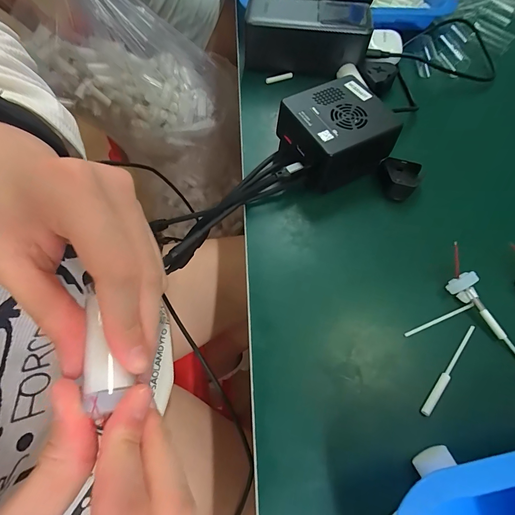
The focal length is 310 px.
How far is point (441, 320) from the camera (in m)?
0.221
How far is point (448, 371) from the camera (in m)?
0.204
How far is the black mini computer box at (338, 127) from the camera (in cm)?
27.2
